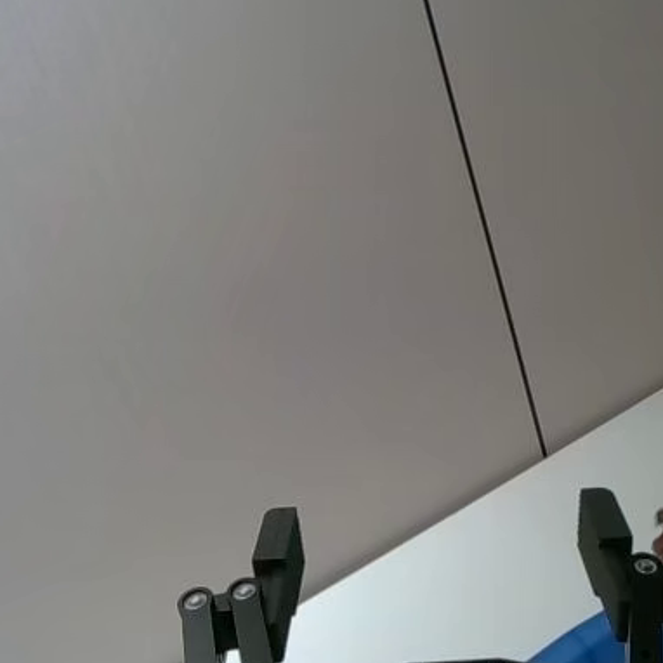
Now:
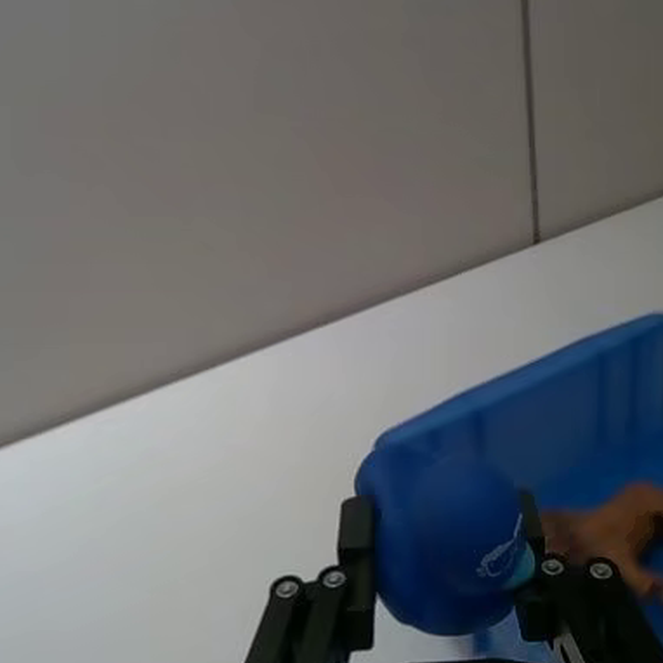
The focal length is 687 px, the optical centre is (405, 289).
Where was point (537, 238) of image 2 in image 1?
[545, 452]
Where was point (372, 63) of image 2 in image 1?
[350, 333]
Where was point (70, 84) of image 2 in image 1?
[71, 416]
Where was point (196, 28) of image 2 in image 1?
[182, 343]
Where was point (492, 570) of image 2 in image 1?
moved
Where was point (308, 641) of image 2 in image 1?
on the gripper
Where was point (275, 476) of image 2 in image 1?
out of view
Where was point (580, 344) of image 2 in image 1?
[564, 643]
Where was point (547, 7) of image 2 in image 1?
[512, 244]
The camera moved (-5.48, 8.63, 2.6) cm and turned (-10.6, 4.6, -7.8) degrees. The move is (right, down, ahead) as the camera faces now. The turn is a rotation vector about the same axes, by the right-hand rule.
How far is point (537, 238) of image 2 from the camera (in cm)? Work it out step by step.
Match in image 1: (545, 452)
Lens distortion: small
Without the rotation = (545, 452) rotated by (10.6, -4.6, 7.8) degrees = (471, 334)
Disparity in y = 334 - 238 = 96 px
Pixels from centre = 334 - 289 = 45 px
Depth = (focal length · move down - pixels from centre · move ahead) / disparity = (687 · 8.63 - 45 · 2.6) / 96 = (5928.81 - 117) / 96 = 5811.81 / 96 = 60.5 cm
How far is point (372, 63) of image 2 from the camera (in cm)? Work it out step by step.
Match in image 1: (350, 333)
Lens distortion: small
Without the rotation = (350, 333) rotated by (10.6, -4.6, 7.8) degrees = (297, 194)
Disparity in y = 194 - 63 = 131 px
Pixels from centre = 194 - 289 = -95 px
Depth = (focal length · move down - pixels from centre · move ahead) / disparity = (687 · 8.63 - (-95) · 2.6) / 131 = (5928.81 - (-247)) / 131 = 6175.81 / 131 = 47.1 cm
